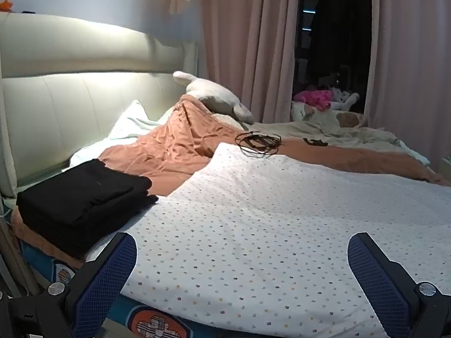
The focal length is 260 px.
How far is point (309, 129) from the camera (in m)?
1.650
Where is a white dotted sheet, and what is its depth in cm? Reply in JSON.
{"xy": [279, 227], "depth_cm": 67.3}
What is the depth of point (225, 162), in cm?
116.1
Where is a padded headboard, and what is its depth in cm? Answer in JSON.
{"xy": [81, 88], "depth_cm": 96.1}
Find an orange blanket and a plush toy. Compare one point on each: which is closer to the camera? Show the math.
Orange blanket: at (176, 149), depth ≈ 123.9 cm
Plush toy: at (213, 91), depth ≈ 146.2 cm
Compare the depths: 123.9 < 146.2
Closer to the camera: orange blanket
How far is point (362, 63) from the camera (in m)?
1.973
